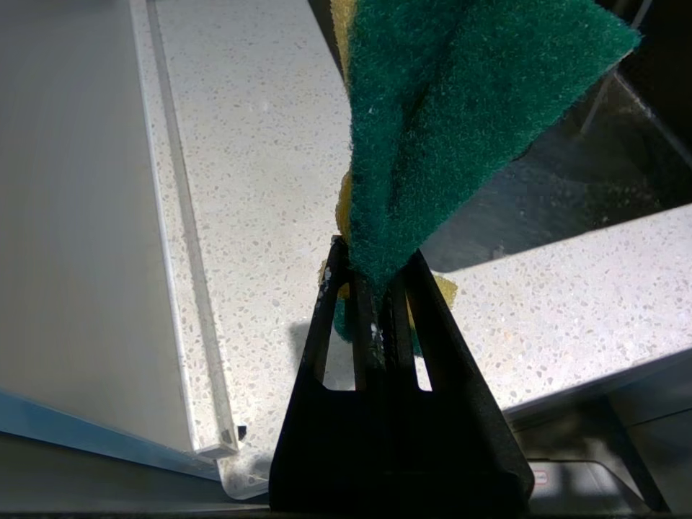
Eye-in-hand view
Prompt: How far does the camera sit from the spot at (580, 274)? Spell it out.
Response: Thirty-four centimetres.

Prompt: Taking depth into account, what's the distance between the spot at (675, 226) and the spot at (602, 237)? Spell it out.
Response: Five centimetres.

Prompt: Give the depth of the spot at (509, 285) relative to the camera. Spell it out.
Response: Thirty-three centimetres.

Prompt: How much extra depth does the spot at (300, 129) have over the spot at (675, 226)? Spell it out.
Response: Six centimetres.

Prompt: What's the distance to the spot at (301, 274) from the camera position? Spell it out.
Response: Thirty-four centimetres.

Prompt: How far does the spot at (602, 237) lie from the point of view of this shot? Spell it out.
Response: Thirty-five centimetres.

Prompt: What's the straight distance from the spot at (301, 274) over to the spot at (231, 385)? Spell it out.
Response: Nine centimetres.

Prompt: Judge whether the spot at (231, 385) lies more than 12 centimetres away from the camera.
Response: Yes.

